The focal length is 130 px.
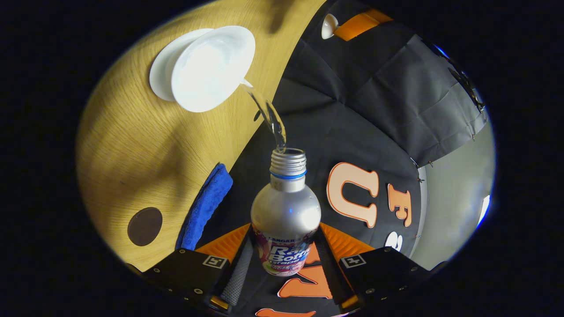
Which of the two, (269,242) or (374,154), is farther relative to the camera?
(374,154)

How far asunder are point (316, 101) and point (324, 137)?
0.236 metres

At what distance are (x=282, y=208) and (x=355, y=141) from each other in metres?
0.612

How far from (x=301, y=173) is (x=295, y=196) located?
0.019 meters

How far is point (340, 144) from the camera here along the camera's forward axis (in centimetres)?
56.1

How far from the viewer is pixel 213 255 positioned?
0.214ft

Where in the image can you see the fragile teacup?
(211, 66)

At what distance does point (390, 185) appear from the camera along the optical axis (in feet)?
1.702

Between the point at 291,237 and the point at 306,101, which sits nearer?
the point at 291,237

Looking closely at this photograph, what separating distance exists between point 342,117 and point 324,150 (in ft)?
0.793

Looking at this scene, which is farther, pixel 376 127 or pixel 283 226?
pixel 376 127

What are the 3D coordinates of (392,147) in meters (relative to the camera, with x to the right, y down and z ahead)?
(0.649, -0.143, 0.552)

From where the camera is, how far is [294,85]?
1.901 ft

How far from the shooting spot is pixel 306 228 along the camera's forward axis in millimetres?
94

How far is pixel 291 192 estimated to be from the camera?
0.317ft

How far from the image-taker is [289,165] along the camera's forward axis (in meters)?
0.090

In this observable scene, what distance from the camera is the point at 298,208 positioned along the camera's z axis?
0.093 metres

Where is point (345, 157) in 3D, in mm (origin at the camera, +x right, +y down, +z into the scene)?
(280, -57, 546)
